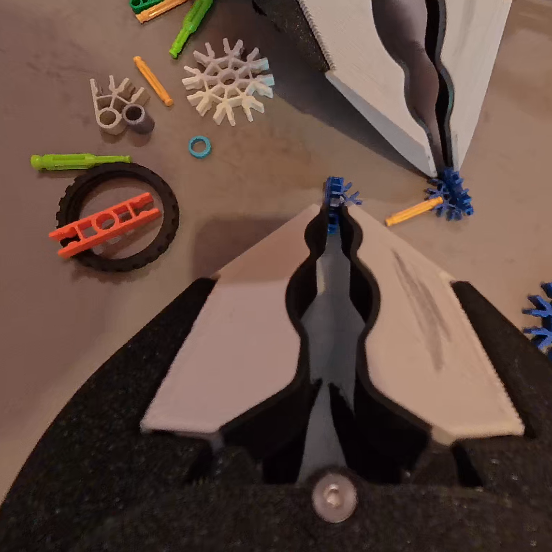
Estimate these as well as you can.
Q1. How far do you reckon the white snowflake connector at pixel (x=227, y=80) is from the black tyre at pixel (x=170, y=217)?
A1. That's roughly 6.7 cm.

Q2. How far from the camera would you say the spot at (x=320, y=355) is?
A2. 15.7 cm from the camera.

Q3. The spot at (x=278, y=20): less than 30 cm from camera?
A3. yes

